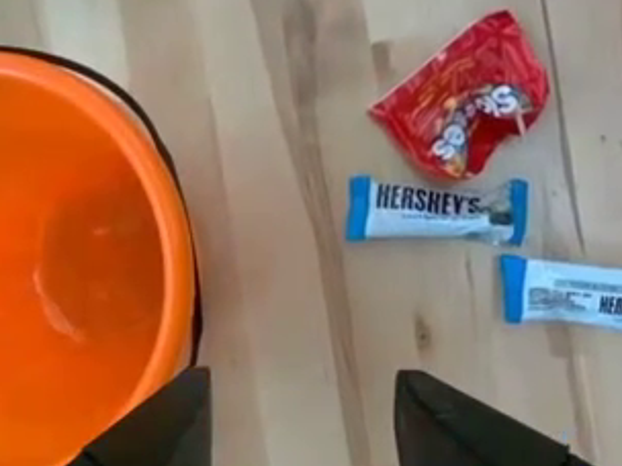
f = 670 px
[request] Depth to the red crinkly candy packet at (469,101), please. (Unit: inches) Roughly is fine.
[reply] 13
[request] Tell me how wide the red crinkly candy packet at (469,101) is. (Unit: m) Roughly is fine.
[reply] 0.08
